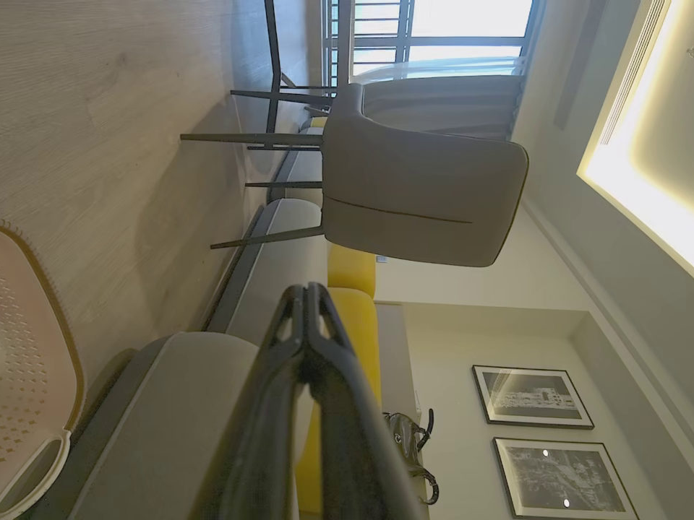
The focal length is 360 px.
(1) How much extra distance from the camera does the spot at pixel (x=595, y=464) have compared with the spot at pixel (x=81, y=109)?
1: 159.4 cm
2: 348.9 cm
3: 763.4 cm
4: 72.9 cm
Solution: 1
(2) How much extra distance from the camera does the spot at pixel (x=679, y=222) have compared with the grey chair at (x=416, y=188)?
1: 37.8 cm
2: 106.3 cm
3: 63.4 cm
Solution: 2
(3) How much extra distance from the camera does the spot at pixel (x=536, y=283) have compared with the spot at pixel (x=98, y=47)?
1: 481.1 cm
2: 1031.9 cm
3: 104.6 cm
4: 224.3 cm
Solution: 4
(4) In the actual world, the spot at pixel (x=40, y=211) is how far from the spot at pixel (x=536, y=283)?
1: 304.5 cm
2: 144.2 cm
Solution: 1
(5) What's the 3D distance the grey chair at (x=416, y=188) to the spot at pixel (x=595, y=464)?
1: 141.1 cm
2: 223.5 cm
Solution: 2
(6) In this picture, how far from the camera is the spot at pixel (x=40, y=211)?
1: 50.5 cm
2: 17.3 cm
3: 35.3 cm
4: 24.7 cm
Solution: 1
